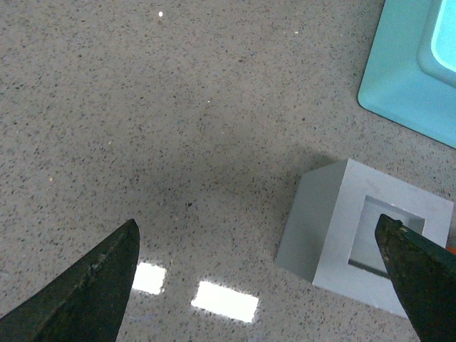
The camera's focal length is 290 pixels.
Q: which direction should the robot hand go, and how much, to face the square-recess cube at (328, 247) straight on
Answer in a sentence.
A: Adjust 57 mm to the right and 68 mm down.
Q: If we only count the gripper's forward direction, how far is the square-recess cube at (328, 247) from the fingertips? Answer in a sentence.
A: The square-recess cube at (328, 247) is 59 mm ahead.
